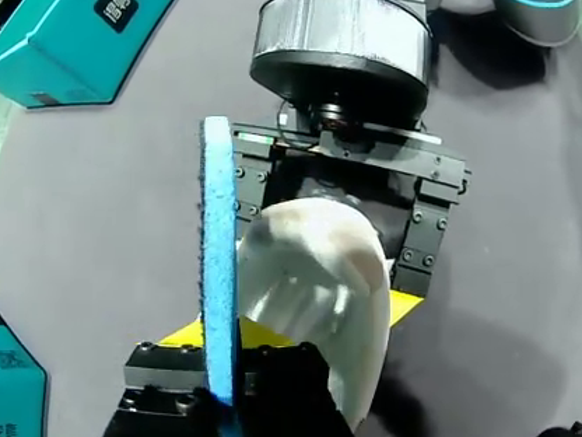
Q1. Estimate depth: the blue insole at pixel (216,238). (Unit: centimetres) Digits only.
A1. 7.0

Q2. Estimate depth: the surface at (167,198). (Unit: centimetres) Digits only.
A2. 24.5

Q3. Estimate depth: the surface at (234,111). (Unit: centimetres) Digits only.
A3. 25.1

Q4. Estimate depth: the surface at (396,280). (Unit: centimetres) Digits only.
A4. 14.6

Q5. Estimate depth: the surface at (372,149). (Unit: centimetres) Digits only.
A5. 13.6

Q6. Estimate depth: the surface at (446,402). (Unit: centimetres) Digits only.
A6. 16.4

